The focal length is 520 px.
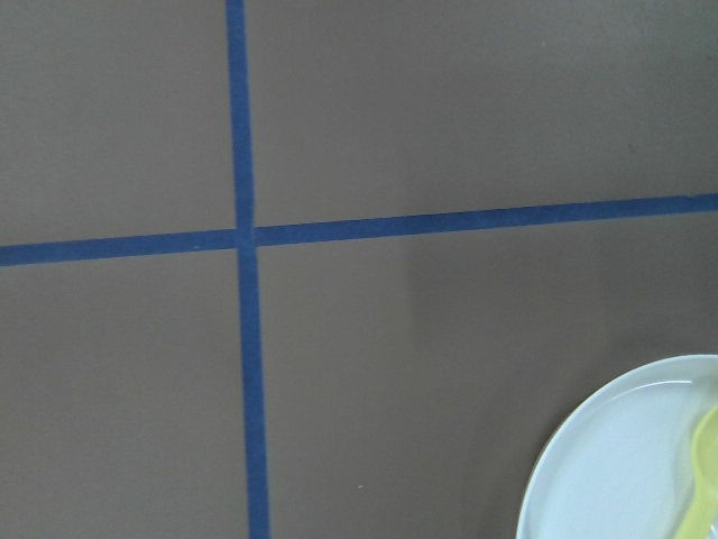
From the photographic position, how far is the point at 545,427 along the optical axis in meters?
0.261

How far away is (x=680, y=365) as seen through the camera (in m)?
0.259

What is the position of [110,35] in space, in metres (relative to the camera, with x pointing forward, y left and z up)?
(0.270, 0.129, 0.123)

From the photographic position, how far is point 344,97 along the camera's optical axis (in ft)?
0.897

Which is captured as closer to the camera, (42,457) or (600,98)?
(42,457)

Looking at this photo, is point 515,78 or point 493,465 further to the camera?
point 515,78

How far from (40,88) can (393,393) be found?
0.775 ft

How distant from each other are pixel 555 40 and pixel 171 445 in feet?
0.948

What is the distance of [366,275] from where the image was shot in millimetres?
264

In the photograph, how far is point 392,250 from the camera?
0.266 metres

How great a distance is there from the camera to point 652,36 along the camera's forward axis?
0.939 ft

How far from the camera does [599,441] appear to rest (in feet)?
0.841

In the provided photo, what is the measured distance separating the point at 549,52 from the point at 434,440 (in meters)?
0.214

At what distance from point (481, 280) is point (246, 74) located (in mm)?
162

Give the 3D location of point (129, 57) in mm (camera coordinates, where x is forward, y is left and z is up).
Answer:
(269, 119, 111)

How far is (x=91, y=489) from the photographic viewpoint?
245mm

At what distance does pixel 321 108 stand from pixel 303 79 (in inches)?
0.72

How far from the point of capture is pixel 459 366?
0.262 metres

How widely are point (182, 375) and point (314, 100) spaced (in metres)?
0.154

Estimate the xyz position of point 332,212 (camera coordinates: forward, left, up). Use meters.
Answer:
(0.266, 0.014, 0.031)

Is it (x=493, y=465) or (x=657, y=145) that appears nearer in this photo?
(x=493, y=465)
